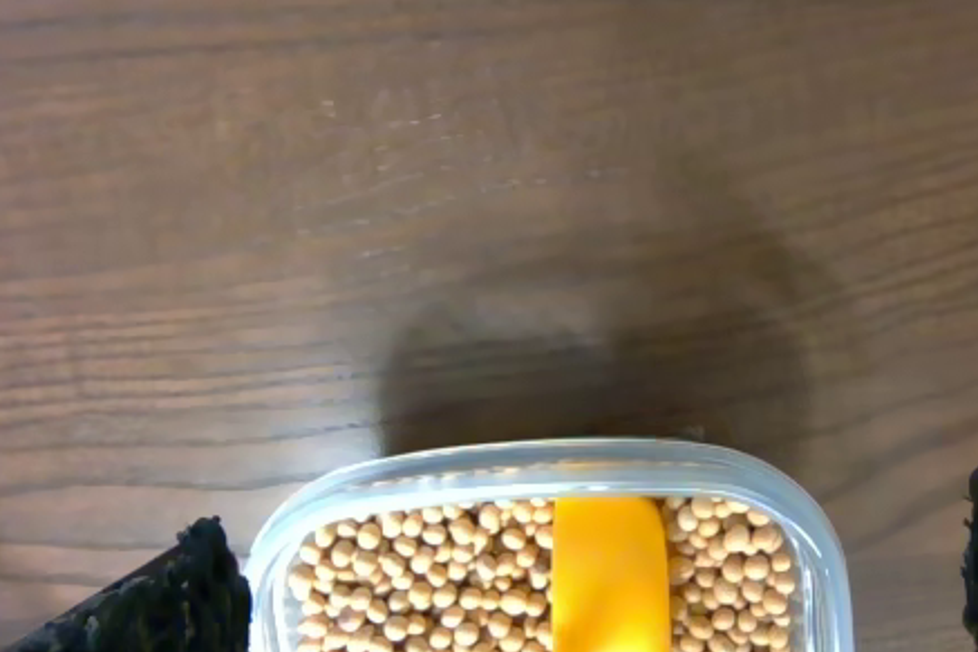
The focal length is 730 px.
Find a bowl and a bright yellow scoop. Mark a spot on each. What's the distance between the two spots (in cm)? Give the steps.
Bowl: at (576, 467), depth ≈ 18.4 cm
Bright yellow scoop: at (612, 556), depth ≈ 18.8 cm
Offset in the image plane ≈ 2.6 cm
Depth offset = 18.8 − 18.4 = 0.4 cm
Distance = √(offset in the image plane² + depth offset²) = √(2.6² + 0.4²) = 2.6 cm
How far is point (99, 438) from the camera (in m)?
0.259
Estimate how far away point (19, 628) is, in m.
0.272
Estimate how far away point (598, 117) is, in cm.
23.8
